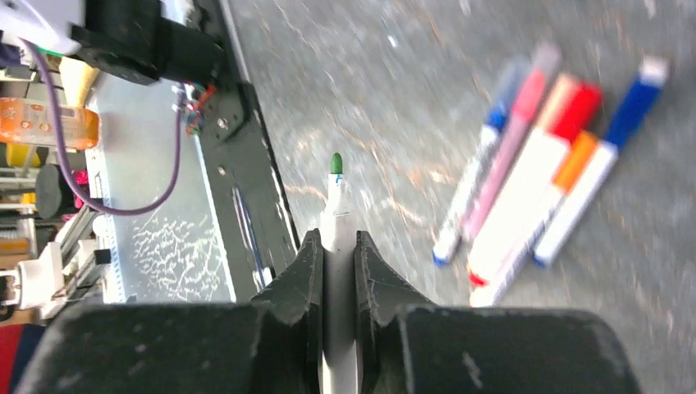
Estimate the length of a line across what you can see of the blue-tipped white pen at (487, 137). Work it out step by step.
Actual size ≈ 13.7 cm
Edges: (437, 264), (520, 58)
Size in the image = √((520 - 437)² + (264 - 58)²) = 222 px
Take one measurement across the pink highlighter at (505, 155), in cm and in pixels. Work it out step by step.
Actual size ≈ 12.4 cm
Edges: (468, 241), (553, 44)
Size in the image = √((553 - 468)² + (241 - 44)²) = 215 px
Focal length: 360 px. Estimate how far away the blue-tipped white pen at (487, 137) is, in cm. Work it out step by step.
Depth = focal length × actual size / size in the image = 360 × 13.7 / 222 = 22.2 cm
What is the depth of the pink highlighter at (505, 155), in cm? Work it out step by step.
Depth = focal length × actual size / size in the image = 360 × 12.4 / 215 = 20.8 cm
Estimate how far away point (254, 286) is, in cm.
37.6
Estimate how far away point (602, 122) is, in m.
0.185
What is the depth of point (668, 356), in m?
0.168
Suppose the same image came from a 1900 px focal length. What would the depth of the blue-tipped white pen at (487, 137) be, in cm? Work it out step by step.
Depth = focal length × actual size / size in the image = 1900 × 13.7 / 222 = 117.3 cm
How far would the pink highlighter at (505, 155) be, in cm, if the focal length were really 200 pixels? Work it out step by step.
Depth = focal length × actual size / size in the image = 200 × 12.4 / 215 = 11.5 cm
